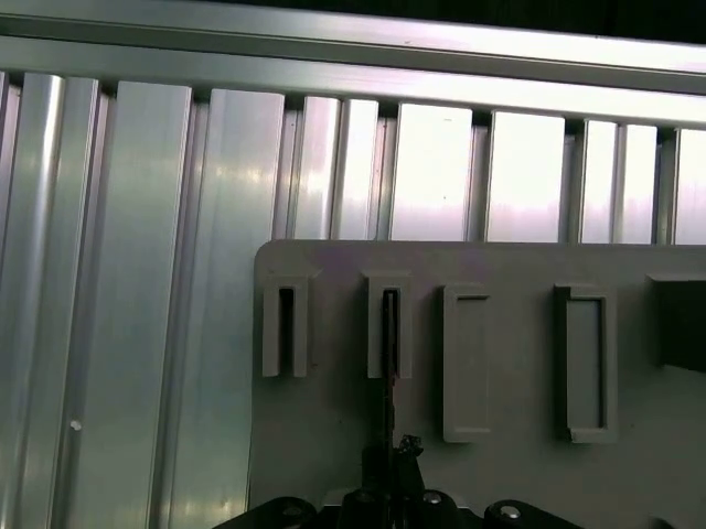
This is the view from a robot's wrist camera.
how far is it the spot at pixel 25,311 to the spot at pixel 571,183
Give it in cm.
Answer: 23.4
I want to know how far the spot at pixel 353,72 is from the camera. Give it in cm.
Answer: 18.2
Compute the norm of the vector from the spot at pixel 516,88 to the spot at pixel 381,236. Give it in cm.
Answer: 8.5
Report the depth value at the spot at pixel 381,236. Give it in cm.
Answer: 18.2
Along the viewing direction, how far away is the spot at pixel 423,209? Give it in cm.
Answer: 18.1
